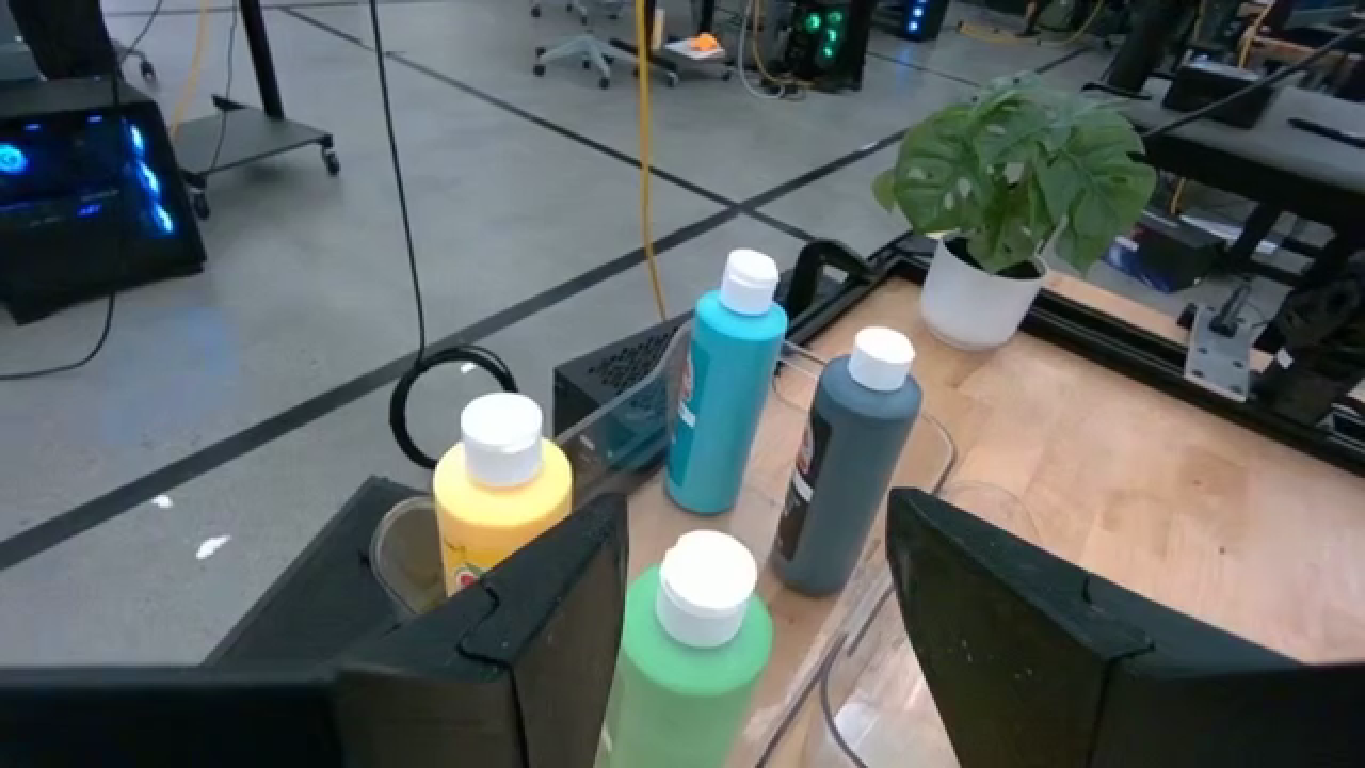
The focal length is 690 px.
[INFO] the white cap at (709,572) grasp width: 2.6cm
[INFO] camera-nearest of the white cap at (709,572) and the yellow bottle at (504,476): the white cap
[INFO] distance camera to the green bottle at (698,621): 19.7cm
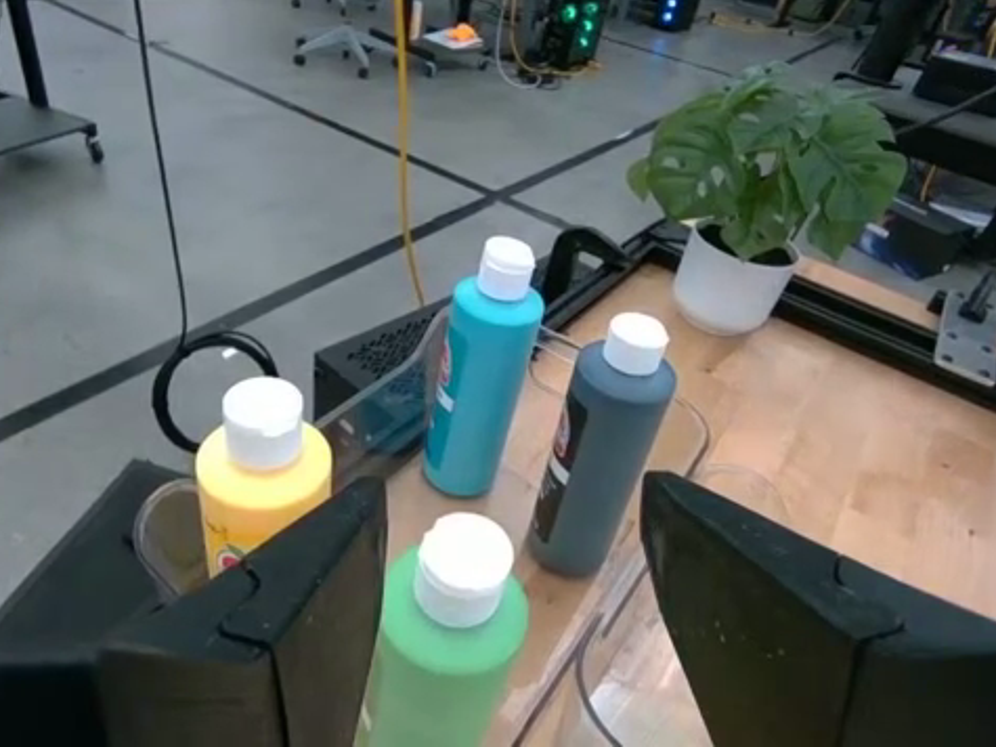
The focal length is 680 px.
[INFO] camera-nearest of the yellow bottle at (265,456) and the green bottle at (456,603): the green bottle
[INFO] distance camera to the white cap at (466,555): 19.5cm
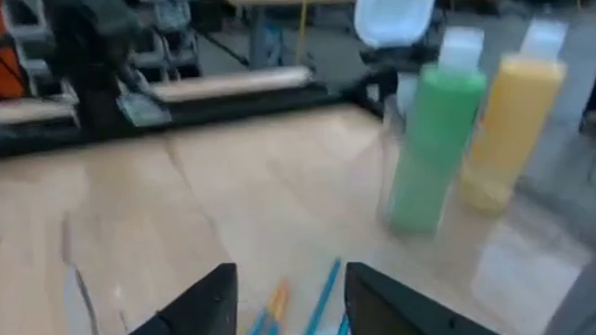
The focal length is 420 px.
[INFO] distance camera to the green bottle: 30.1cm
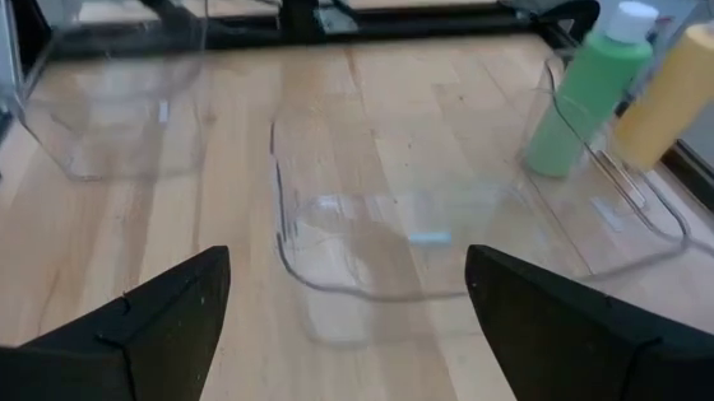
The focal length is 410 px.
[INFO] distance camera to the green bottle at (613,54): 32.6cm
